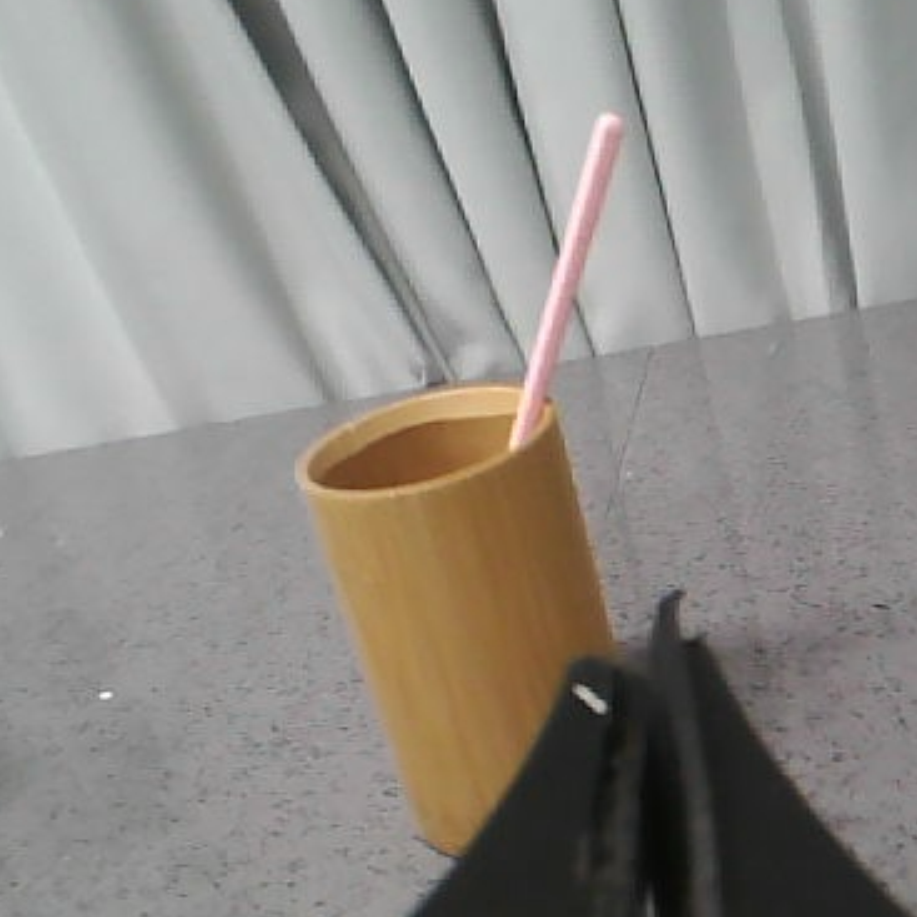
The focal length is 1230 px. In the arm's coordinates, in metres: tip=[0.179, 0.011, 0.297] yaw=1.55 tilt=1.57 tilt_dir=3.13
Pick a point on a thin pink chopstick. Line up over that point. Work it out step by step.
Thin pink chopstick: at (608, 128)
Going straight down, the gripper lands: below the picture
Error right in the picture ≈ -0.004 m
Error up in the picture ≈ 0.267 m
Picture right, in the arm's axes = (cos(yaw), sin(yaw)) = (cos(1.55), sin(1.55)) = (0.021, 1.000)
Picture up, in the arm's axes = (-sin(yaw), cos(yaw)) = (-1.000, 0.021)
Move = error right · picture right + error up · picture up = -0.004 · (0.021, 1.000) + 0.267 · (-1.000, 0.021) = (-0.267, 0.002) m
New position = tip + move = (0.179, 0.011) + (-0.267, 0.002) = (-0.088, 0.013) m
Length of the move = √((-0.267)² + 0.002²) = 0.267 m
Lined up before moving (within 0.02 m)? 0.267 ≥ 0.02, so no
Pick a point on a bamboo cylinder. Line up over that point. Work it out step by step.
Bamboo cylinder: at (453, 533)
Going straight down, the gripper lands: below the picture
Error right in the picture ≈ -0.071 m
Error up in the picture ≈ 0.216 m
Picture right, in the arm's axes = (cos(yaw), sin(yaw)) = (cos(1.55), sin(1.55)) = (0.021, 1.000)
Picture up, in the arm's axes = (-sin(yaw), cos(yaw)) = (-1.000, 0.021)
Move = error right · picture right + error up · picture up = -0.071 · (0.021, 1.000) + 0.216 · (-1.000, 0.021) = (-0.217, -0.066) m
New position = tip + move = (0.179, 0.011) + (-0.217, -0.066) = (-0.038, -0.055) m
Length of the move = √((-0.217)² + (-0.066)²) = 0.227 m
Lined up before moving (within 0.02 m)? 0.227 ≥ 0.02, so no
